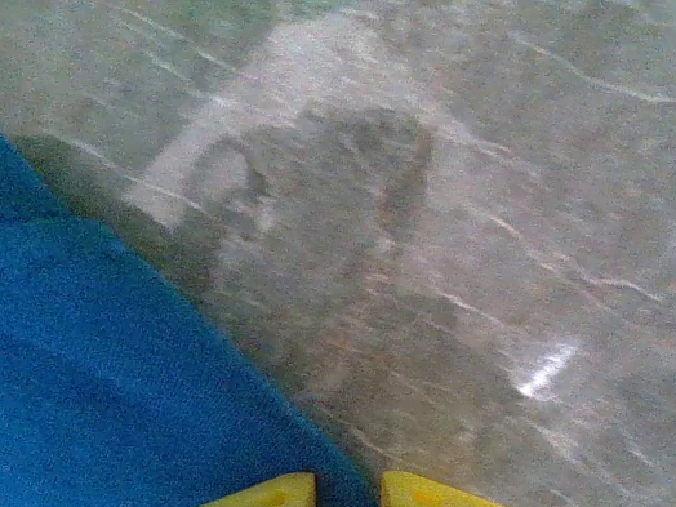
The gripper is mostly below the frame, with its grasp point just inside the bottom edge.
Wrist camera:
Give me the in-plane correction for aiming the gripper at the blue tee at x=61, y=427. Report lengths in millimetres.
left 51 and up 15

